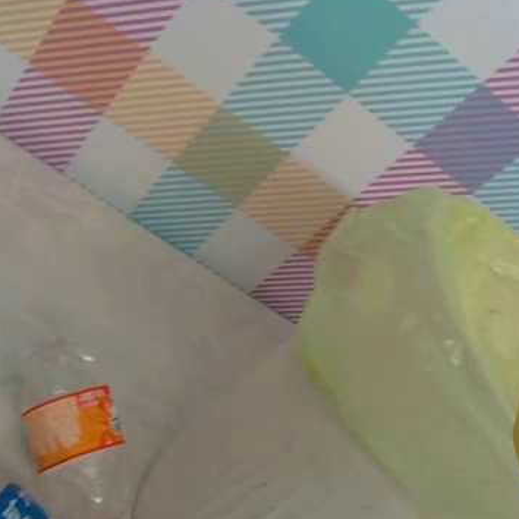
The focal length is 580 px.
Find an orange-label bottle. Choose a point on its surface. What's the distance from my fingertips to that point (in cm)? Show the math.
Where the fingertips would meet: at (228, 414), depth ~ 9.3 cm
Orange-label bottle: at (74, 425), depth ~ 38.1 cm
Ahead = object depth - fingertip depth = 38.1 - 9.3 = 28.8 cm
Right of the fingertips ~ -10.0 cm
Down from the fingertips ~ 11.7 cm
Straight-line distance = sqrt(ahead**2 + right**2 + down**2) = sqrt(28.8**2 + (-10.0)**2 + 11.7**2) = 32.7 cm
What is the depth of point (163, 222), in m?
0.656
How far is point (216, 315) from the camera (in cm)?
61.9
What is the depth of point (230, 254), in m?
0.673
